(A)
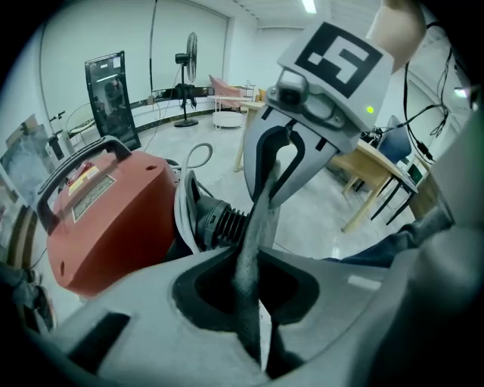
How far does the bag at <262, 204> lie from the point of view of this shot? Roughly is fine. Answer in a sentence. The bag at <262, 204> lies at roughly 12 cm from the camera.
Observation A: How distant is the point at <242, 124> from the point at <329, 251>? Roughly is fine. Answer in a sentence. A straight line from the point at <329, 251> to the point at <242, 124> would be 202 cm long.
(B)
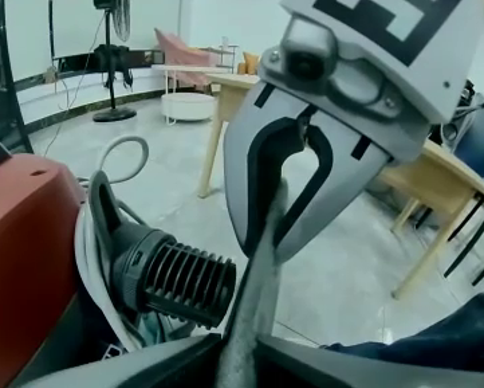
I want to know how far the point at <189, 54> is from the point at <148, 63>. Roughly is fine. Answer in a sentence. In the real scene, the point at <189, 54> and the point at <148, 63> are separated by 82 cm, point to point.
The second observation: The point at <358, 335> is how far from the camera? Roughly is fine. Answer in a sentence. The estimated depth of the point at <358, 335> from the camera is 45 cm.
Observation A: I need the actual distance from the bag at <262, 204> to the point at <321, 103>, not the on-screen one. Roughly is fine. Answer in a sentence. As the crow flies, the bag at <262, 204> to the point at <321, 103> is 12 cm.
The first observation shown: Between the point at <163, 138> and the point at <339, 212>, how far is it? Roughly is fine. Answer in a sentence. Between the point at <339, 212> and the point at <163, 138>, the distance is 196 cm.
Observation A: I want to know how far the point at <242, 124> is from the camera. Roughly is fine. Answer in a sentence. The distance between the lens and the point at <242, 124> is 181 cm.
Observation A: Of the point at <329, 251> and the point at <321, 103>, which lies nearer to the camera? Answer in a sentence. Comparing the point at <329, 251> with the point at <321, 103>, the nearer to the camera is the point at <321, 103>.
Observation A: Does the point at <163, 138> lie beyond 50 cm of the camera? yes
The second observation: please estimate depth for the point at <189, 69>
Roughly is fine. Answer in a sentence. The distance from the camera to the point at <189, 69> is 136 cm.
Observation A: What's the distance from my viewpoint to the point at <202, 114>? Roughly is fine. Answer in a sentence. Relative to the camera, the point at <202, 114> sits at a depth of 230 cm.
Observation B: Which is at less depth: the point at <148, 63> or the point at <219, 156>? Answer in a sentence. When the point at <148, 63> and the point at <219, 156> are compared by distance to the camera, the closer is the point at <219, 156>.
